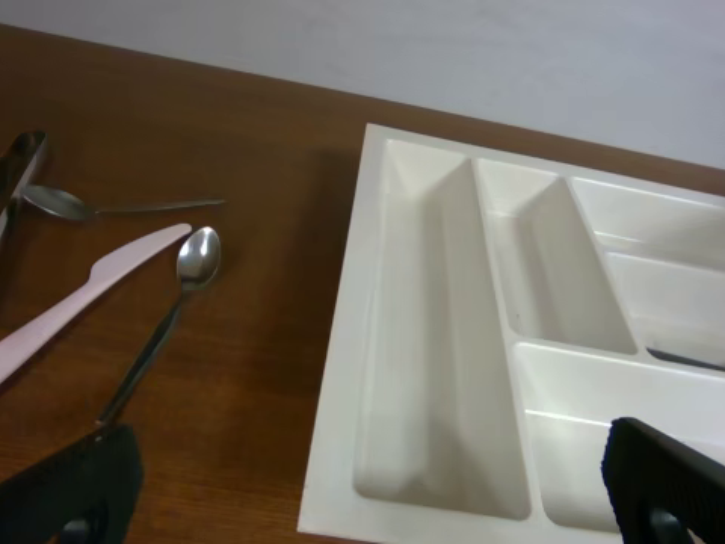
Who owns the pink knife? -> I can't tell from a photo who owns the pink knife.
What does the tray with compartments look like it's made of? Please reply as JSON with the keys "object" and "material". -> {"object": "tray with compartments", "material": "plastic"}
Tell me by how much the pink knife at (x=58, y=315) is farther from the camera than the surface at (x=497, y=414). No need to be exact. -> 38mm behind.
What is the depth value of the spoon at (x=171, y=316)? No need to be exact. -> Estimated at 292mm.
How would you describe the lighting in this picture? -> Rather dim, with soft shadows
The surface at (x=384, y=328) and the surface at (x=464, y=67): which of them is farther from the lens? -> It would be the surface at (x=464, y=67).
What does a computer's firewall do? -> Filters network traffic to block unwanted connections
